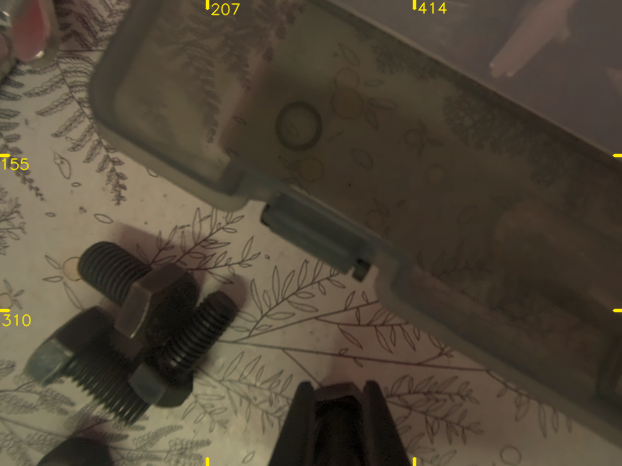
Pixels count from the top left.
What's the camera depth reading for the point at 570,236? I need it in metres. Approximately 0.10 metres.
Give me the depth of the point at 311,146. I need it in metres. 0.11 metres, roughly.
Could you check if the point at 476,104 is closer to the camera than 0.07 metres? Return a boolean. false
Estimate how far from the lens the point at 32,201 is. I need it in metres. About 0.13 metres from the camera.
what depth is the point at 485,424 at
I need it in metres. 0.11 metres.
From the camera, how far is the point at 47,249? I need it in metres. It's 0.13 metres away.
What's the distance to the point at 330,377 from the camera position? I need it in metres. The point at 330,377 sits about 0.11 metres away.
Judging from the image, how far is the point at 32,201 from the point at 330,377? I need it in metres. 0.12 metres or so.
